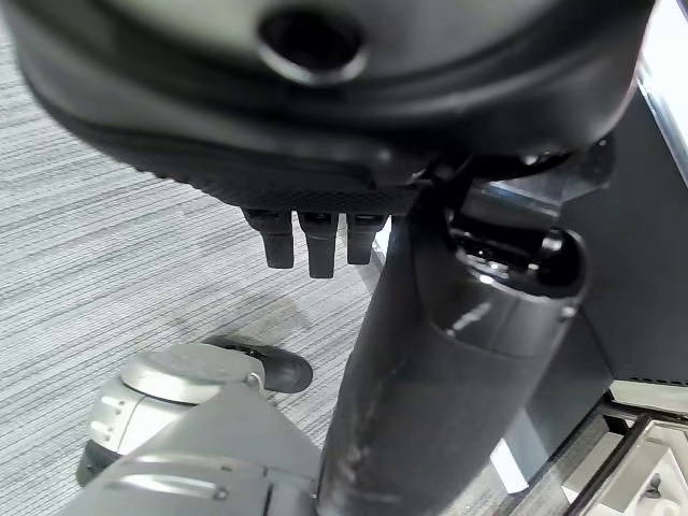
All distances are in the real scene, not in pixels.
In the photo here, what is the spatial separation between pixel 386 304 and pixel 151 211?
62.1 cm

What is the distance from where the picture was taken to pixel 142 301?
0.544 meters

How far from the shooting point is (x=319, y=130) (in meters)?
0.055

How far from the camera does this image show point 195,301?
57.0 centimetres

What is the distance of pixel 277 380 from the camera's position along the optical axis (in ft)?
1.684

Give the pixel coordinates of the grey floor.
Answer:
(97, 270)

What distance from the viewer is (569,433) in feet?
2.039

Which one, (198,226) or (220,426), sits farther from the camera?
(198,226)

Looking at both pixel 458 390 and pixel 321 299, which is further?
pixel 321 299

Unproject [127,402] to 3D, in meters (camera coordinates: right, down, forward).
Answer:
(-0.161, 0.092, 0.228)

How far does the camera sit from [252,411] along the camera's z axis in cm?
21.3

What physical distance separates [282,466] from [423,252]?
145 mm

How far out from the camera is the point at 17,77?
20.82 inches

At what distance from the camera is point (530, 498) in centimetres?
64.9

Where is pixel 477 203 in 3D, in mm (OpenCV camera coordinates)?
(23, -13, 64)

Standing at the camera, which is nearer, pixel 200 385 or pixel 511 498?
pixel 200 385

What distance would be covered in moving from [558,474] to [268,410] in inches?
29.04

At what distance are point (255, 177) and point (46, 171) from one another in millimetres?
681
